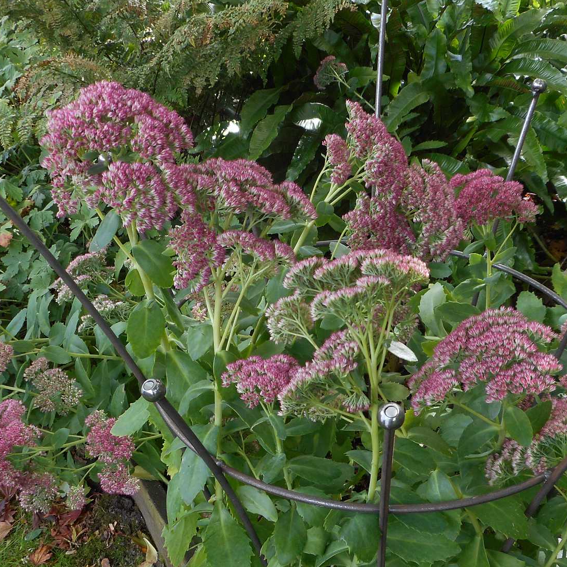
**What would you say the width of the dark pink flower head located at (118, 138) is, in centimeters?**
Approximately 13.8 centimeters

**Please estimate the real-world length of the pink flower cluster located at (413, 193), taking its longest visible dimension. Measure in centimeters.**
Approximately 22.3 centimeters

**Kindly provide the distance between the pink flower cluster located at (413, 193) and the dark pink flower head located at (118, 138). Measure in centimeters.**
Approximately 29.6 centimeters

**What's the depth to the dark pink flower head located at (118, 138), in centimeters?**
Approximately 66.8 centimeters

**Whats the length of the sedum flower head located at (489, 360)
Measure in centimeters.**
Approximately 13.4 centimeters

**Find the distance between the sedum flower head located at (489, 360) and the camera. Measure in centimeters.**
Approximately 63.7 centimeters

